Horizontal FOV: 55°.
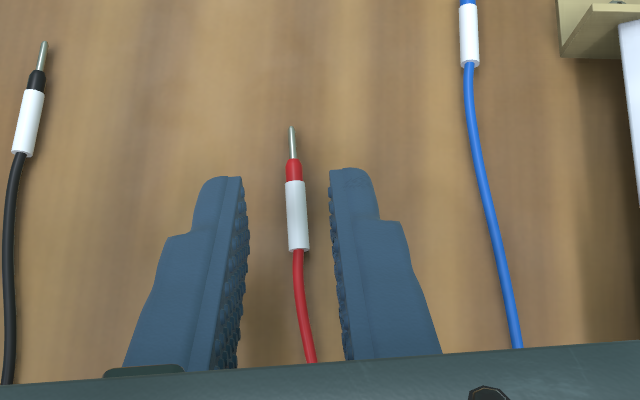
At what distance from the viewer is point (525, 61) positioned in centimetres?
21.3

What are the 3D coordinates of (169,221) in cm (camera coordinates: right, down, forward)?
(-4.9, 0.7, 19.7)

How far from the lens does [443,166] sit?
20.2 cm

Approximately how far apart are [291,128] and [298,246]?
4.1cm

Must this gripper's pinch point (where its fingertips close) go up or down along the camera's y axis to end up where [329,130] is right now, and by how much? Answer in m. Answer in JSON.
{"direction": "up", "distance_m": 0.025}

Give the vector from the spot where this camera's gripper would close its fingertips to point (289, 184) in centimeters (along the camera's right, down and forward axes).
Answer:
(-0.1, -0.6, 3.1)

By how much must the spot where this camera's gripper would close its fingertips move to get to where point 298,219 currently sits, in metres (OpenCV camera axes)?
(0.002, 0.005, 0.027)

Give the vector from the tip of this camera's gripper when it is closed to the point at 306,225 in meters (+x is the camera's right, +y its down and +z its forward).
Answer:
(0.004, 0.007, 0.028)

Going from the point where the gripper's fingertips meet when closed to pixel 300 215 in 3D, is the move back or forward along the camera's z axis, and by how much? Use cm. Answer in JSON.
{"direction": "forward", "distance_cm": 2.7}

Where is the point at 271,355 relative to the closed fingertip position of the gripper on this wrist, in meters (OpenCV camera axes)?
(-0.006, 0.046, 0.021)

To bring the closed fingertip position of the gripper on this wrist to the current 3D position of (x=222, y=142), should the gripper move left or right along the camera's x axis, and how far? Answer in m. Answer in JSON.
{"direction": "left", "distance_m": 0.024}

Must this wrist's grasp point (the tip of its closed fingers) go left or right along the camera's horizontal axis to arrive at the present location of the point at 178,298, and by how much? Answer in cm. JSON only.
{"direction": "left", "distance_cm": 1.7}

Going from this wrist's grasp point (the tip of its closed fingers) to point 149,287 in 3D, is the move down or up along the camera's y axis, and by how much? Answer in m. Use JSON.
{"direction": "down", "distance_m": 0.026}

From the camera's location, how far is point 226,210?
14.2cm

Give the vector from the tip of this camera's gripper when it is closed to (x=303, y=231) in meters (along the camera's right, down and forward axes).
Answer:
(0.003, 0.008, 0.026)

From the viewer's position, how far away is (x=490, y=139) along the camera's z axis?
20.5 centimetres

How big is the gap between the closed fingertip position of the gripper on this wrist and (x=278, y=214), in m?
0.03

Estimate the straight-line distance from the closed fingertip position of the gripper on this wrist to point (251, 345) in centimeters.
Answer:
5.0
